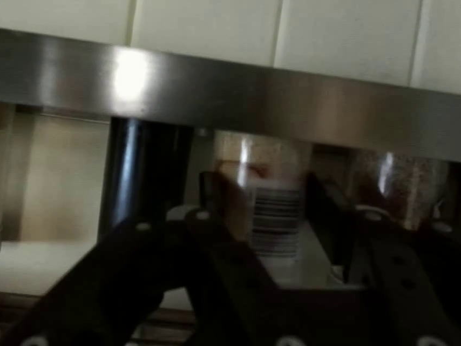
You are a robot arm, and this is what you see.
<question>To shift a zoomed-in viewing window from the barcode over to the black cylinder at 149,145, would the window move right or left?</question>
<answer>left</answer>
<question>With only rightward moves allowed in the camera's view, which of the barcode or the black cylinder at 149,145 should be moved to close the gap between them?</question>
<answer>the black cylinder</answer>
